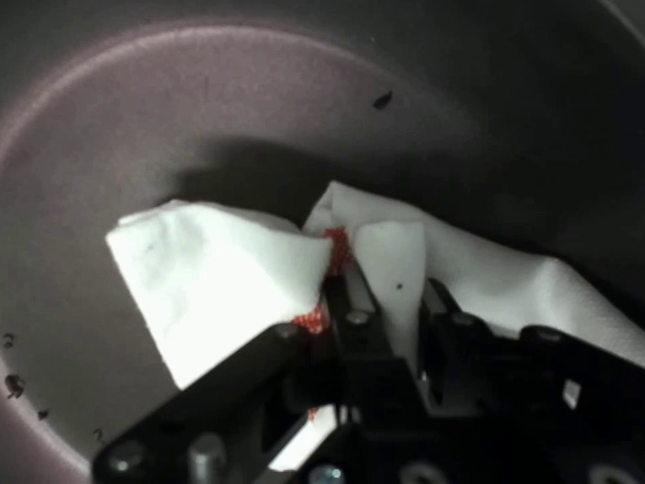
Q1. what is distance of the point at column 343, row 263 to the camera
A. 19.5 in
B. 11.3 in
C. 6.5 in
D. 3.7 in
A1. C. 6.5 in

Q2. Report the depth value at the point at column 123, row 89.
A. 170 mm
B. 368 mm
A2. A. 170 mm

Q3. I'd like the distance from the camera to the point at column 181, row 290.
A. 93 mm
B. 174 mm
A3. B. 174 mm

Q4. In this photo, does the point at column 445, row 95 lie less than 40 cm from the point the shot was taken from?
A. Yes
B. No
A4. A. Yes

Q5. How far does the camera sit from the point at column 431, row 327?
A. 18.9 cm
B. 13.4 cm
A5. B. 13.4 cm

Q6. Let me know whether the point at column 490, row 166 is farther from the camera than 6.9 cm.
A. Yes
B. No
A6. A. Yes

